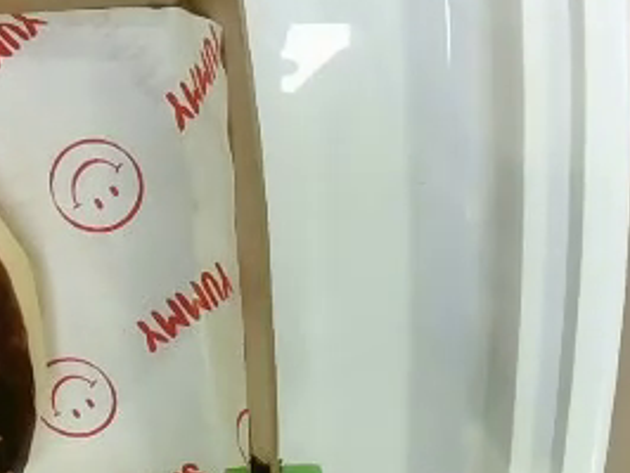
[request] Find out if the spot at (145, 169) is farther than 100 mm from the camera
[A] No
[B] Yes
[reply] B
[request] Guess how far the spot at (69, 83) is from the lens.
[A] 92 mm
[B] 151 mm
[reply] B
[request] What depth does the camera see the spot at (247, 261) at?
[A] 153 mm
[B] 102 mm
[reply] A
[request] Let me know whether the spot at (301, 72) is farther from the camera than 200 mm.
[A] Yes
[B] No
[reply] B
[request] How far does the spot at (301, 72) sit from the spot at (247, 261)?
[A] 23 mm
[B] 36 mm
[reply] B
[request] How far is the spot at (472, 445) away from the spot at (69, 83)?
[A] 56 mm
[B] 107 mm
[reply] B
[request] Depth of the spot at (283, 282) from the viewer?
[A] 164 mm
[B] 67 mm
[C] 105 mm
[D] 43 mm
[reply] A
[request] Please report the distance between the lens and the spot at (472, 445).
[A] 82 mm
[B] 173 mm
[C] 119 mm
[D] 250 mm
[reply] B
